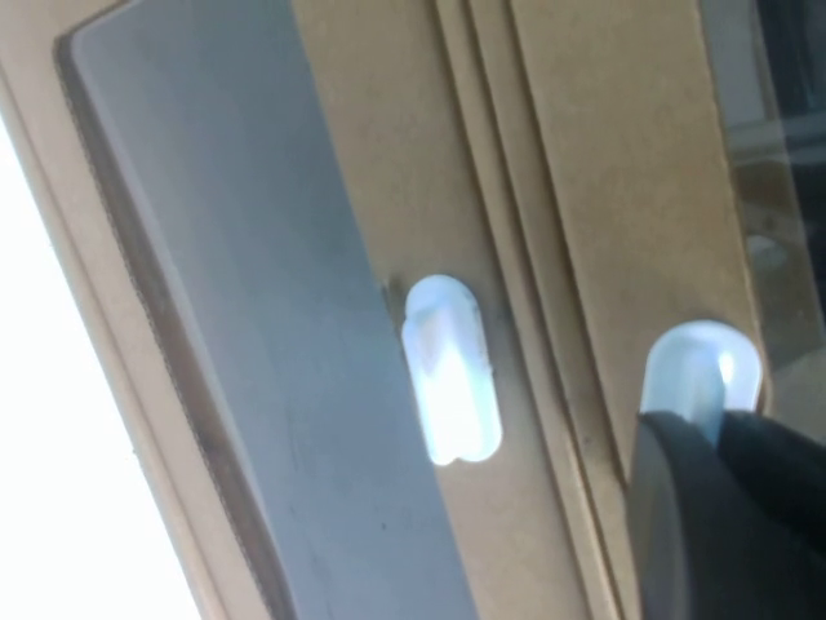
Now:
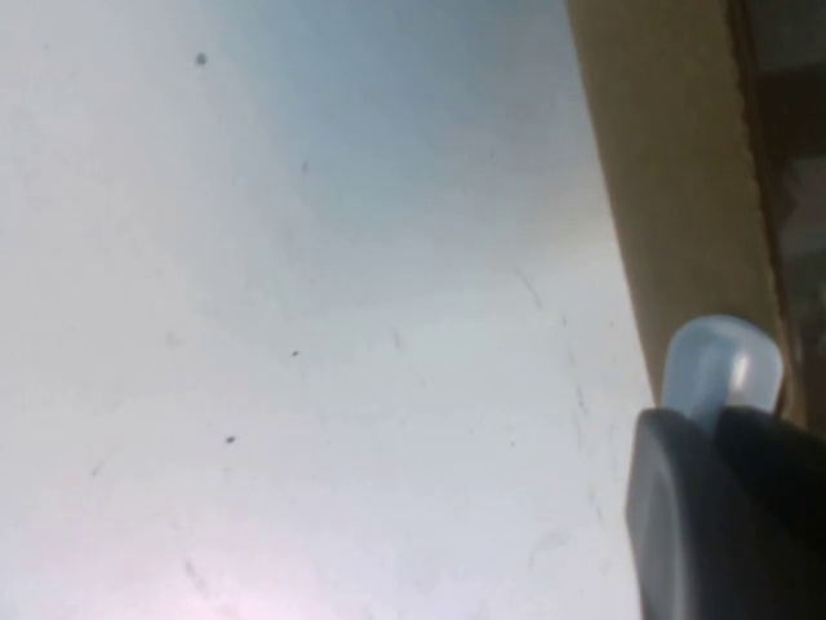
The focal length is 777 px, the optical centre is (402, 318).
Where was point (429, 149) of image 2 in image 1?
out of view
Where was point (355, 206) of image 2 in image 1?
out of view
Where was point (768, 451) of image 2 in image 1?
on the gripper
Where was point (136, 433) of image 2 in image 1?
out of view
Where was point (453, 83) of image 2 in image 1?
out of view
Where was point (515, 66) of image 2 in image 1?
out of view
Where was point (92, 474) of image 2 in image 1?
out of view
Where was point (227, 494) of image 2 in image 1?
out of view
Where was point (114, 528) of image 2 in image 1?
out of view
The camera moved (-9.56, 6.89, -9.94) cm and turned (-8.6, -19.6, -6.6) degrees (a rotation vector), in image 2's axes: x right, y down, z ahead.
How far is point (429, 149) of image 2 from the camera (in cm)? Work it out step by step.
Same point in image 1: out of view, so can't triangulate
Depth by eye ≈ 30.8 cm
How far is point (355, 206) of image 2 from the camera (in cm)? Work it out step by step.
Same point in image 1: out of view, so can't triangulate
Depth by eye ≈ 29.2 cm
